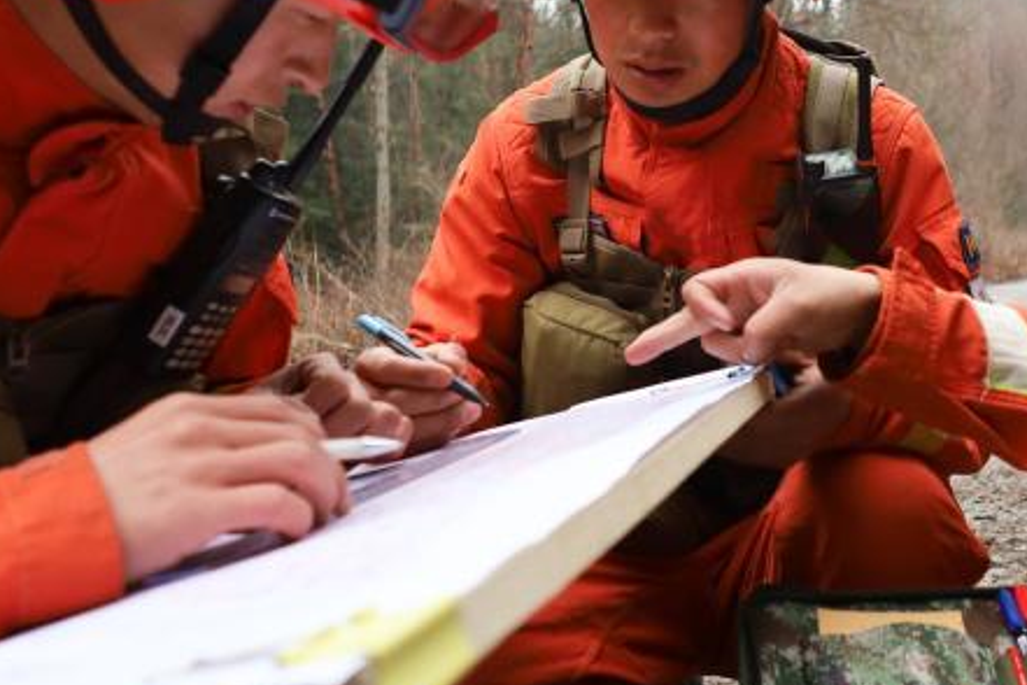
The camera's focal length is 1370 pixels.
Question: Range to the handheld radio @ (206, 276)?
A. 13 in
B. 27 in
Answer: B.

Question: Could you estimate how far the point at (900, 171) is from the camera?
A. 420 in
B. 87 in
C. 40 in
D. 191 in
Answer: C.

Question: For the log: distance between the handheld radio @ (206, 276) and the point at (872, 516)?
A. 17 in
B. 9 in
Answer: A.

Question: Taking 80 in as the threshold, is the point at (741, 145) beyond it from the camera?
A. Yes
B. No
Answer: B.

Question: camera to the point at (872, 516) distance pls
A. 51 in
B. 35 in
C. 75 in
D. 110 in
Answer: B.

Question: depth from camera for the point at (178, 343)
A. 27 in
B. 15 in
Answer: A.

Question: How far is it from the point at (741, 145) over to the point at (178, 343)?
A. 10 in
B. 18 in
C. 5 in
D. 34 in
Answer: B.

